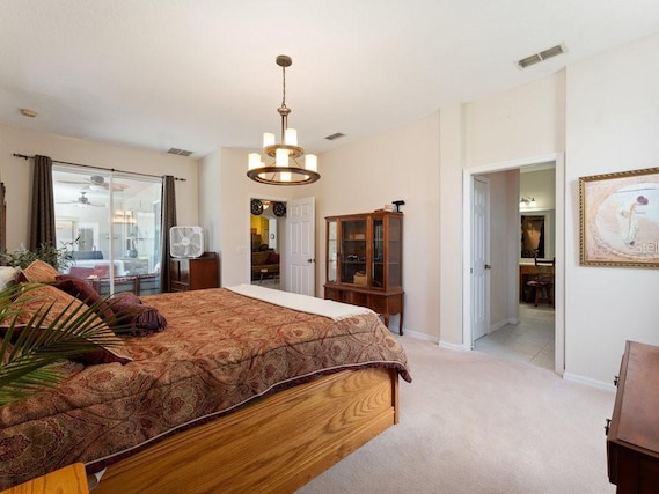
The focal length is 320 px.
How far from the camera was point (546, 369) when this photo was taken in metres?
3.02

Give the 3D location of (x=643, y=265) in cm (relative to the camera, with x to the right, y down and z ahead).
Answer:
(241, 14, 245)

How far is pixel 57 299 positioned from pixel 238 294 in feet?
5.12

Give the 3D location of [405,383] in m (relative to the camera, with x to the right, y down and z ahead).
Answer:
(0.66, 1.18, 2.77)

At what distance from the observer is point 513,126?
10.6ft

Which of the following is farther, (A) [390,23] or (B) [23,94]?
(B) [23,94]

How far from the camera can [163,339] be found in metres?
1.63

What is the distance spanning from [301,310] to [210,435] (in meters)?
0.95

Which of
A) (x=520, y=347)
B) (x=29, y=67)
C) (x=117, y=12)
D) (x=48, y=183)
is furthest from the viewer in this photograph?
(x=48, y=183)

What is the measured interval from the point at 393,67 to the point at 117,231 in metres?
4.74

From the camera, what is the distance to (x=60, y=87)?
317 cm

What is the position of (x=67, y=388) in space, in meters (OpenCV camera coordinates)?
(-0.86, 0.47, 1.08)

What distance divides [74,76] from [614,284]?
16.4 feet

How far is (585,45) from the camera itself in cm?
253

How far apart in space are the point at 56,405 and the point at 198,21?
239cm

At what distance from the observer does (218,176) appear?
5.09 meters

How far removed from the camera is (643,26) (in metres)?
2.31

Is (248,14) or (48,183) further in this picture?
(48,183)

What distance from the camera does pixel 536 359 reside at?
330 cm

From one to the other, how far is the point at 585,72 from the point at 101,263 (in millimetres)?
6394

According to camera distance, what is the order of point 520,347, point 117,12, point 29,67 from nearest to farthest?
point 117,12 < point 29,67 < point 520,347

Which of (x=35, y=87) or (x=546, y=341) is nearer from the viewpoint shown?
(x=35, y=87)

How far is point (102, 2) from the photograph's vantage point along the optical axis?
2.08 meters
